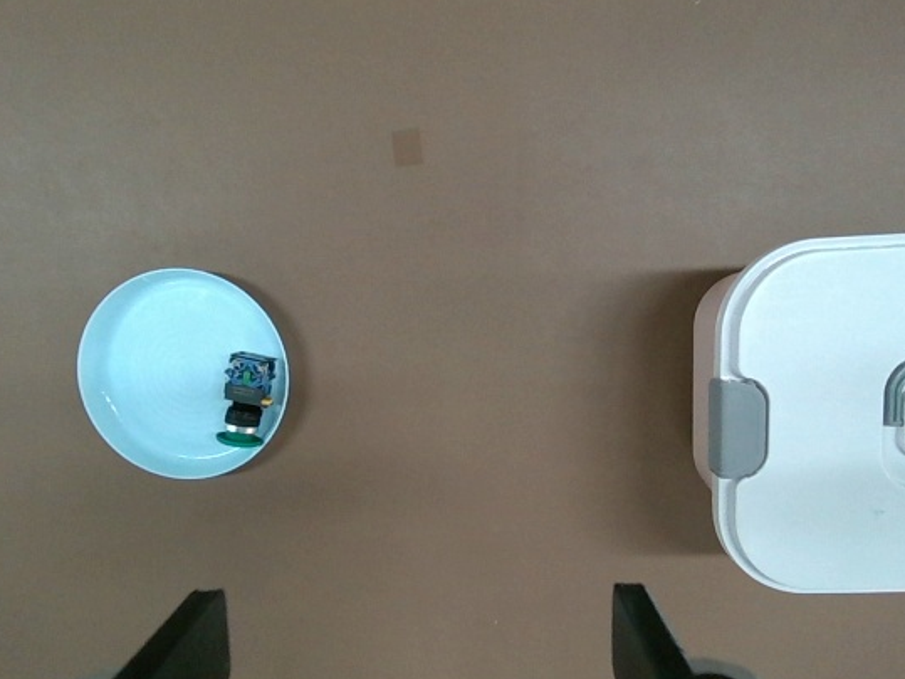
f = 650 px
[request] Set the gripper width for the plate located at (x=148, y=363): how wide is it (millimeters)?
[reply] I'd estimate 185 millimeters.
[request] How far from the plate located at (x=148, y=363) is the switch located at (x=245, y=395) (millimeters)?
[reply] About 107 millimeters apart.
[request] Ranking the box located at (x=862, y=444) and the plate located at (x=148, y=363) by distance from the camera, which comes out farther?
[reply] I think the plate.
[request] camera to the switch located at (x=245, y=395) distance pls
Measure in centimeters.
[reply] I'd estimate 54.5 centimeters.
